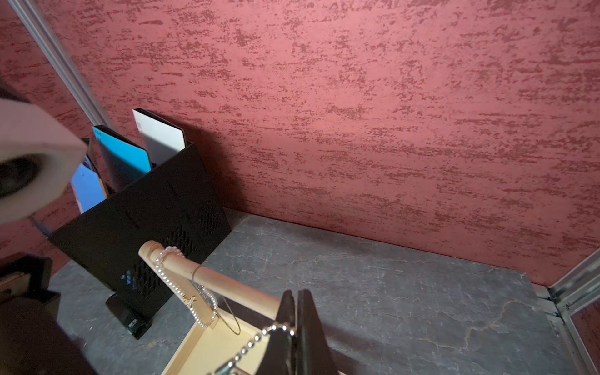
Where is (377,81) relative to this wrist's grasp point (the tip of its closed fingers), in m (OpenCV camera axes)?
(0.128, -0.201, 0.236)

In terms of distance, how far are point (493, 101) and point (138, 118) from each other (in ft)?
2.335

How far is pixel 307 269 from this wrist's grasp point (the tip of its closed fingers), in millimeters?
435

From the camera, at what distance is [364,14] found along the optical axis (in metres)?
0.289

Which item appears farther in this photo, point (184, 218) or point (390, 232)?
point (390, 232)

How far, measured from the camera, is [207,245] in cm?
54.7

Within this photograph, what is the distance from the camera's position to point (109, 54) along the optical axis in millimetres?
498

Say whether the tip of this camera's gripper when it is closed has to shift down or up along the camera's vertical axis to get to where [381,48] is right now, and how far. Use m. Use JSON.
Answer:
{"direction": "up", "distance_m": 0.233}

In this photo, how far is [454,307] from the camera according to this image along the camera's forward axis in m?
0.416

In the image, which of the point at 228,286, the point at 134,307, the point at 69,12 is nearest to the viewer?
the point at 228,286

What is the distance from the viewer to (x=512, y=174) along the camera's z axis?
348 millimetres

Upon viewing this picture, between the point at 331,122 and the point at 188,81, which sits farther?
the point at 188,81

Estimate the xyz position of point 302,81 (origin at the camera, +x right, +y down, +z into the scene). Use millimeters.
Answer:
(11, -168, 372)

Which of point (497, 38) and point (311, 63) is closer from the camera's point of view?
point (497, 38)

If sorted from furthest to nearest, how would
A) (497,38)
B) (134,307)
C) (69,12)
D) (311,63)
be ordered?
1. (69,12)
2. (134,307)
3. (311,63)
4. (497,38)

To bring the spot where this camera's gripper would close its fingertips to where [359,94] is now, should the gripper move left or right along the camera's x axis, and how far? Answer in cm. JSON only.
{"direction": "right", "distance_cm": 10.5}

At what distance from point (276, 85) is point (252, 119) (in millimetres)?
96

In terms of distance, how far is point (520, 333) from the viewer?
0.377 m

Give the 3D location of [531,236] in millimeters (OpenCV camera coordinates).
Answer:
(447, 93, 399)

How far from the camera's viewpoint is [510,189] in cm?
36.3

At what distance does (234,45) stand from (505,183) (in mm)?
522

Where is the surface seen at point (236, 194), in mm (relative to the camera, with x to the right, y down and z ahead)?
(-184, 32, 650)

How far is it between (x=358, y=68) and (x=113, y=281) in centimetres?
53.4

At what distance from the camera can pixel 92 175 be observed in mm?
330

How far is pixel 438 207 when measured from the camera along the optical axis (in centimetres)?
43.3

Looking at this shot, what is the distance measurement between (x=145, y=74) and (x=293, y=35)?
386 millimetres
